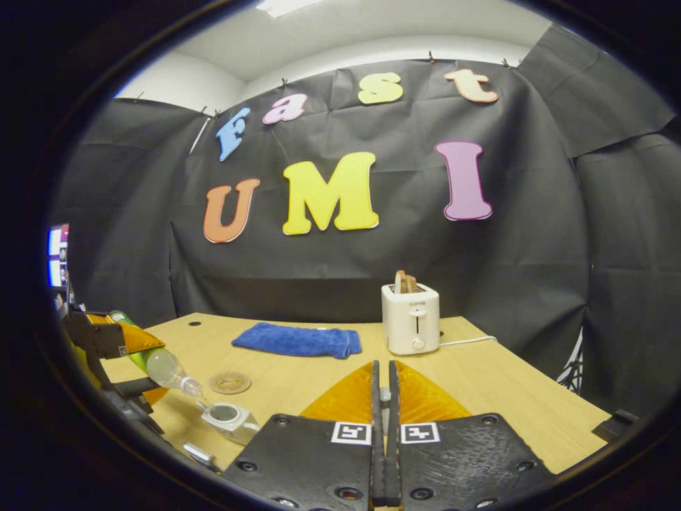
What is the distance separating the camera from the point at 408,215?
0.714 m

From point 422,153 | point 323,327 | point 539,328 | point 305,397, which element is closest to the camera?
point 305,397

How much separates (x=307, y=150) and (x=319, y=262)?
51.0 cm

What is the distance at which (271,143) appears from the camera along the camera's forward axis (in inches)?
36.23

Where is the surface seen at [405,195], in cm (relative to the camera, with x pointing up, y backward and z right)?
(22.7, -72.2, 20.4)

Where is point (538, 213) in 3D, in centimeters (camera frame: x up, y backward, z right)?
(17.2, -52.4, 59.9)

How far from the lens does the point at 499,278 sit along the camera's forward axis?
0.610m

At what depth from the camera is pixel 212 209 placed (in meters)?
0.989

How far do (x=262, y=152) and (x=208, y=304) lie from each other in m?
0.845

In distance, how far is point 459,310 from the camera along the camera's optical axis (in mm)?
701

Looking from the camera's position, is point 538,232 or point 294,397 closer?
point 294,397

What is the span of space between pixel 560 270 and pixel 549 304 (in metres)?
0.132

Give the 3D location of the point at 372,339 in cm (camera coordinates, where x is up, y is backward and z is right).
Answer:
(-27.1, -62.6, 8.7)

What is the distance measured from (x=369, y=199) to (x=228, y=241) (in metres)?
0.637

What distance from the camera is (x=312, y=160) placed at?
0.851 meters

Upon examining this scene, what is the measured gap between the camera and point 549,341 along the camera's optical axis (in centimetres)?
49.0

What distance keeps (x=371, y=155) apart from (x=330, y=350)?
72.4 centimetres

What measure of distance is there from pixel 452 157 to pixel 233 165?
94.1 centimetres

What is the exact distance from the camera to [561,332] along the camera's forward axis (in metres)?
0.469

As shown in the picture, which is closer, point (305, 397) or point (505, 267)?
point (305, 397)

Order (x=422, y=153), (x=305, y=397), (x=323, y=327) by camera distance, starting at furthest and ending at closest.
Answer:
(x=323, y=327), (x=422, y=153), (x=305, y=397)

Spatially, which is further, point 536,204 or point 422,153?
point 422,153

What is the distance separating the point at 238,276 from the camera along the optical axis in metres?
0.933
